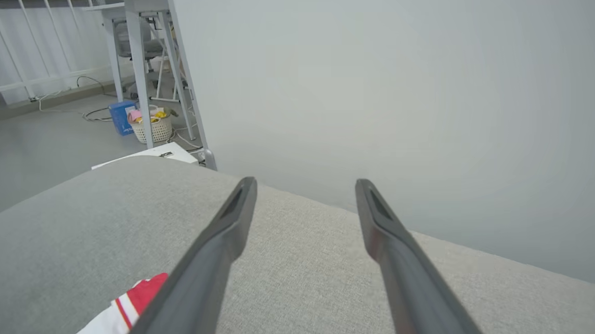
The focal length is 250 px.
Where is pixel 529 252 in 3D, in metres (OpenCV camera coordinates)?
(0.461, 0.171, 0.483)

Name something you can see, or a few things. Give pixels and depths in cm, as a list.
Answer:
- wall [380, 81]: 48.1 cm

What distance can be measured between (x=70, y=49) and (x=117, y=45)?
33.96 inches

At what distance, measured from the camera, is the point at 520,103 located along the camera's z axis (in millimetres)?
384

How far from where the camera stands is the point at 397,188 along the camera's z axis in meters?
0.570

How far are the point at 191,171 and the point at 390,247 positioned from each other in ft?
1.808

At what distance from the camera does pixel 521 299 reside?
288mm

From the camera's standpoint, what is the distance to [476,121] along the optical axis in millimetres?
429

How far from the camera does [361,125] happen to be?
0.545 meters

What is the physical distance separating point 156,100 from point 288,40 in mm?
2243

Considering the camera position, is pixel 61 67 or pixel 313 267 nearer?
pixel 313 267

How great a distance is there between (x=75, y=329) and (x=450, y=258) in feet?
1.527

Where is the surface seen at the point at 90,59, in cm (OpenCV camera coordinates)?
(-196.2, -102.2, 227.8)

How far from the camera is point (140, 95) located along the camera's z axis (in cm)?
119.6

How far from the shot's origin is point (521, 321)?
0.864ft

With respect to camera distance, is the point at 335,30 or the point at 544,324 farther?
the point at 335,30

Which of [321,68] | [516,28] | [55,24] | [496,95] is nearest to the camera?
[516,28]

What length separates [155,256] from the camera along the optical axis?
0.340 metres
